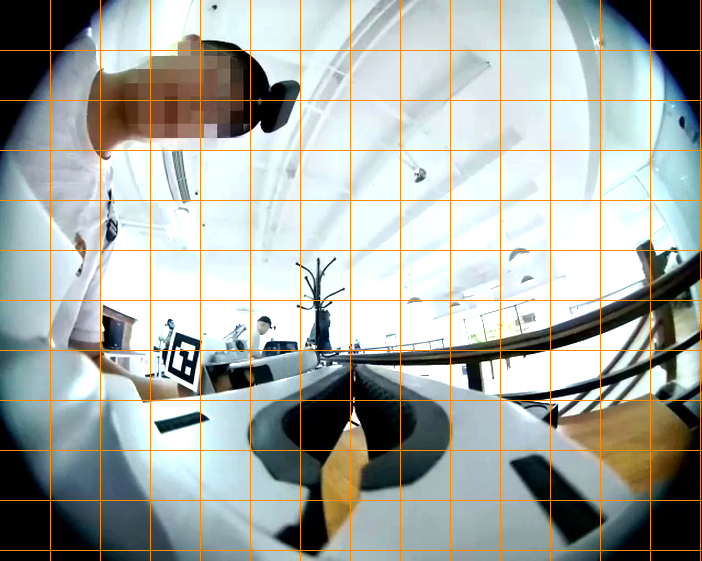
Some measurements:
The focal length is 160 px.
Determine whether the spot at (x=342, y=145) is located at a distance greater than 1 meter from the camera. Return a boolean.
True
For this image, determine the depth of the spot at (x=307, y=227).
About 4.20 meters
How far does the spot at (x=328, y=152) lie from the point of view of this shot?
About 2.51 meters
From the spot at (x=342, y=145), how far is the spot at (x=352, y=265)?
About 4.03 meters
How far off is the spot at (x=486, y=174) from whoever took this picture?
About 2.76 meters
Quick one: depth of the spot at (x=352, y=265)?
About 6.01 meters
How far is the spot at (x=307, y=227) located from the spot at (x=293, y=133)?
About 2.44 meters
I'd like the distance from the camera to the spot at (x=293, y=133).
About 1.92 meters
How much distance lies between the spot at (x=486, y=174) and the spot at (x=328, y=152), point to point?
About 3.49 meters
